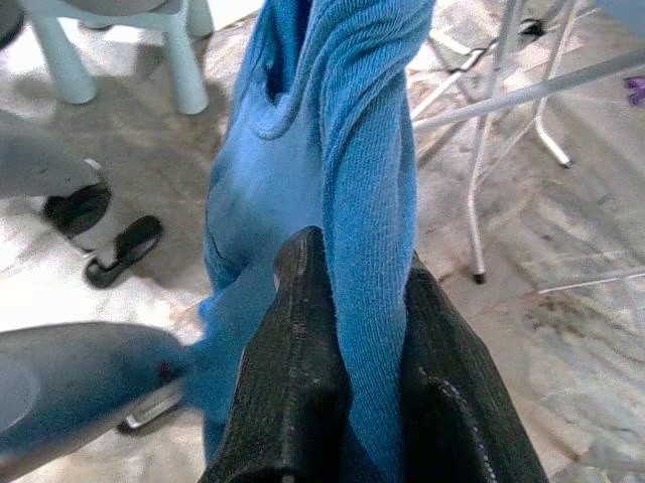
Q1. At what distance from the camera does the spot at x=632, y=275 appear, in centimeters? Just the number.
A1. 86.2

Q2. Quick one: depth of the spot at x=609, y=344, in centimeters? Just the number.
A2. 99.7

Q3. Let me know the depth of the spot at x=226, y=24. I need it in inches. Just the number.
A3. 41.6

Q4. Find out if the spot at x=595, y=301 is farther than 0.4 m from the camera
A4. Yes.

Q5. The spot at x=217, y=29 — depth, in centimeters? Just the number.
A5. 104.6

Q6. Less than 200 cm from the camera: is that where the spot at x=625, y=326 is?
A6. Yes.

